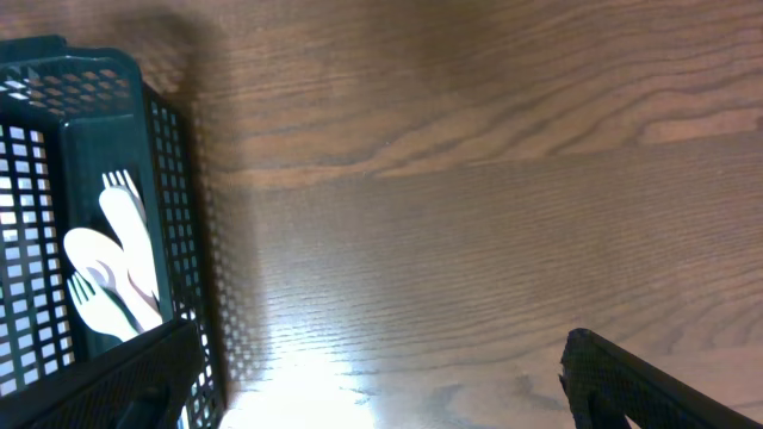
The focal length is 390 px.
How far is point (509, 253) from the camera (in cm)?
32.1
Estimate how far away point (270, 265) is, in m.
0.320
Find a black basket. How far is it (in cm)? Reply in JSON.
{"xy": [88, 124], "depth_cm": 31.0}
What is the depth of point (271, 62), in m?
0.318
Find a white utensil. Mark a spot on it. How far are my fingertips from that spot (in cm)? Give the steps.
Where the fingertips would meet: pixel (377, 354), depth ≈ 9.5 cm
White utensil: pixel (101, 315), depth ≈ 28.7 cm
Ahead = object depth - fingertip depth = 28.7 - 9.5 = 19.2 cm
Right of the fingertips ≈ -20.7 cm
Down from the fingertips ≈ 4.2 cm
Straight-line distance = √(ahead² + right² + down²) = √(19.2² + (-20.7)² + 4.2²) = 28.5 cm
